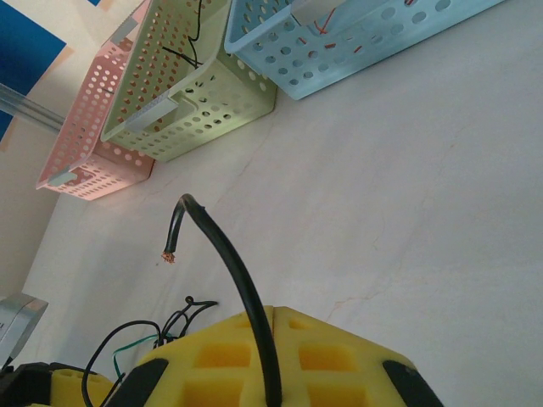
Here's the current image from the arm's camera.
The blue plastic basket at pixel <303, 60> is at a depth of 258 mm.
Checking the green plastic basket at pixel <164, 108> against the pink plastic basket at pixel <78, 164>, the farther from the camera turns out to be the pink plastic basket.
